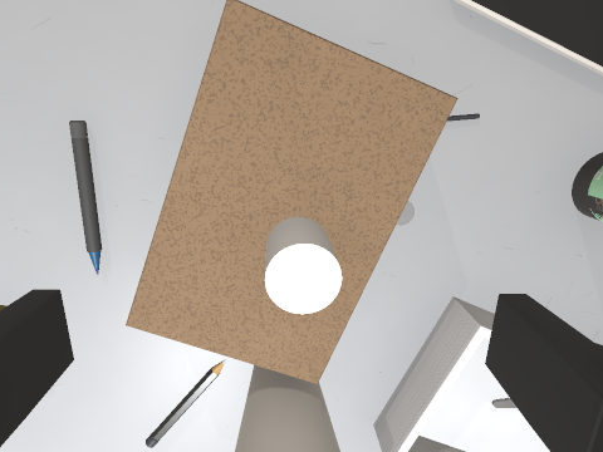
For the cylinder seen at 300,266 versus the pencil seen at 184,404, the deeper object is the pencil.
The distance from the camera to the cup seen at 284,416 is 22.3 cm.
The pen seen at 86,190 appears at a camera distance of 25.0 cm.
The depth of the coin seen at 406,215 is 27.9 cm.
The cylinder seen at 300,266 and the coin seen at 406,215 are 13.4 cm apart.
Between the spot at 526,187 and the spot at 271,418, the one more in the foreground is the spot at 271,418.
